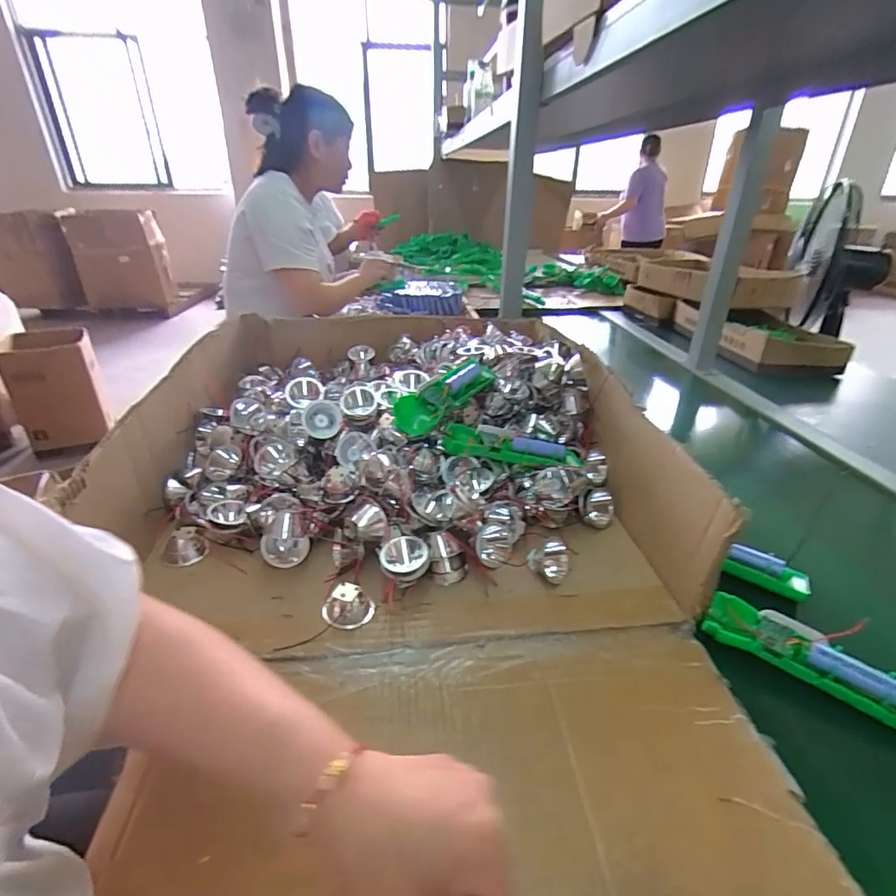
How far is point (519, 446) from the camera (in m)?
0.557
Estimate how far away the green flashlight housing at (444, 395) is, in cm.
58.7
